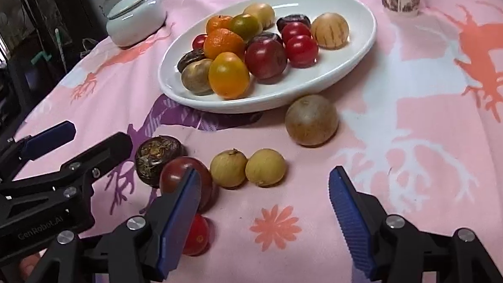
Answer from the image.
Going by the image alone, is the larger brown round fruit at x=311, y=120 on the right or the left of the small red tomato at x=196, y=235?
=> right
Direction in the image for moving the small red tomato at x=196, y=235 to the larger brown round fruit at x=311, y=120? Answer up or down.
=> up
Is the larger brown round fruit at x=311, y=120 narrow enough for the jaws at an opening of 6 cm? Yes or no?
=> yes
